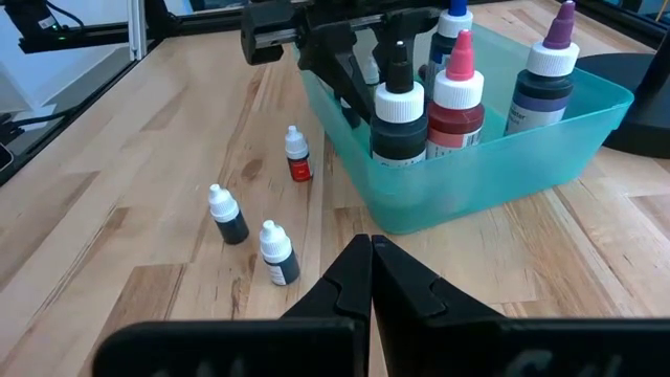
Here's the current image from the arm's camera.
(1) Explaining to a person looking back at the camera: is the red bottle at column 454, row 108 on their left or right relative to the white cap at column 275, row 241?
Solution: Left
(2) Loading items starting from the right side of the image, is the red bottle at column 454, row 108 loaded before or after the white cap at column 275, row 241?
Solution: Before
